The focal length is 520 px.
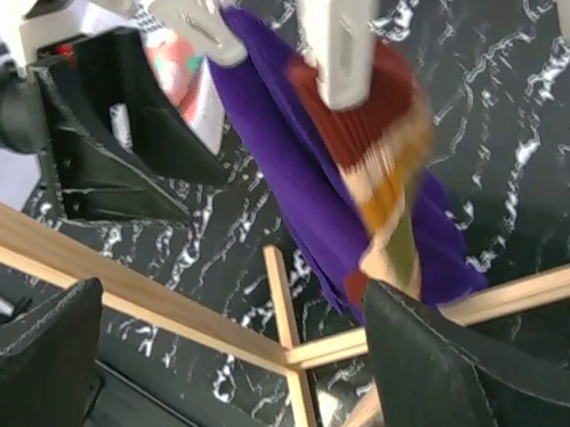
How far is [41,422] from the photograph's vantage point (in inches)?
3.83

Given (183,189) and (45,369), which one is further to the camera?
(183,189)

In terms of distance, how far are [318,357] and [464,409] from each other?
0.455m

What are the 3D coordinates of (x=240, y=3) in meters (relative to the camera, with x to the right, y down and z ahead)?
(-0.073, -0.340, 0.842)

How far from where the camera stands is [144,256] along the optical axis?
27.48 inches

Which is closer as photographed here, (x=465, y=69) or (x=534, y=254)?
(x=534, y=254)

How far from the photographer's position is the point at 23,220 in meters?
0.240

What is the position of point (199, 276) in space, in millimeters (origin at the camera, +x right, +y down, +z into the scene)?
(-108, 78, 646)

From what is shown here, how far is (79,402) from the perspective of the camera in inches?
4.77

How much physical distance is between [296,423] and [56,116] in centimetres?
36.3

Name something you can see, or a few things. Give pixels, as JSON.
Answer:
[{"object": "clip", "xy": [340, 17]}]

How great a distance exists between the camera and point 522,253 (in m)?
0.507

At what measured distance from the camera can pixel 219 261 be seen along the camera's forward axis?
0.644 meters

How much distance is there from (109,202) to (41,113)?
66 mm

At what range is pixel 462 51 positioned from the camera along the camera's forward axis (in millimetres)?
629

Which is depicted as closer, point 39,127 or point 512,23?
point 39,127

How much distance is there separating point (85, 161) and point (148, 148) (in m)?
0.069

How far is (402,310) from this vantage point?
4.67 inches
